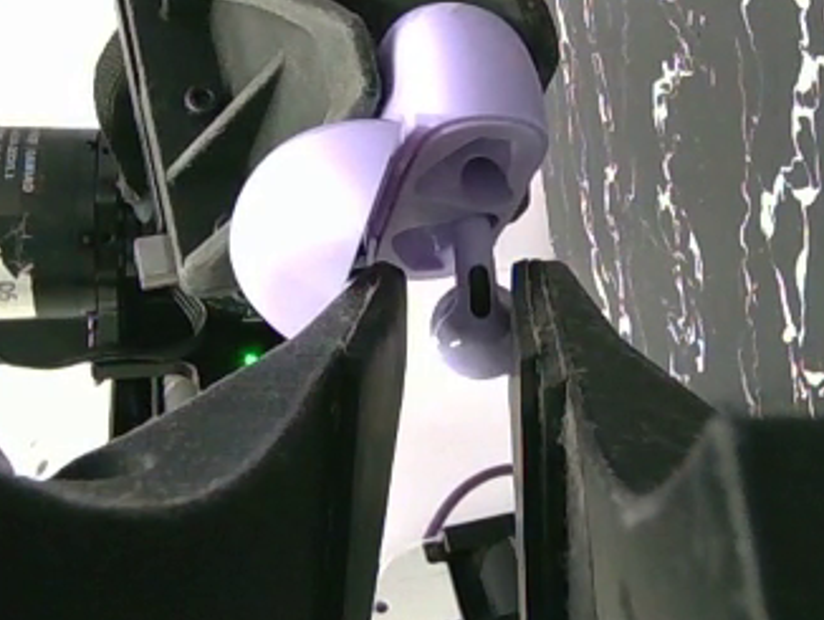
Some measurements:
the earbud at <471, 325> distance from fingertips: 0.010m
